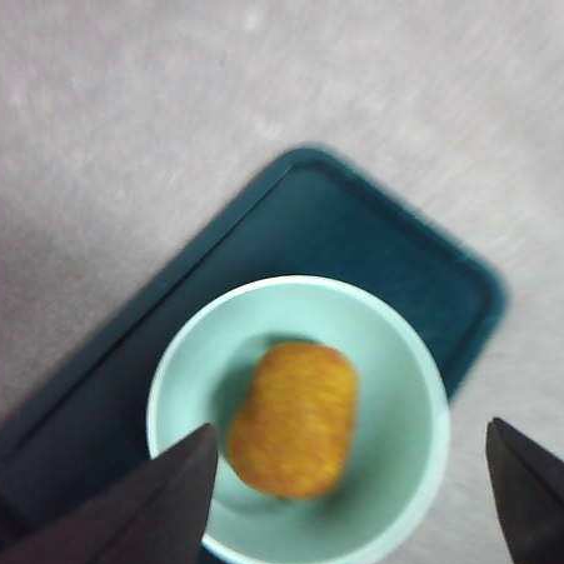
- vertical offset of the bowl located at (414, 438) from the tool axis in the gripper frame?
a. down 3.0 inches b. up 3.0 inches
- a. down 3.0 inches
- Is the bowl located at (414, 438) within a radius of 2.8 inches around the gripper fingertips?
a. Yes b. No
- b. No
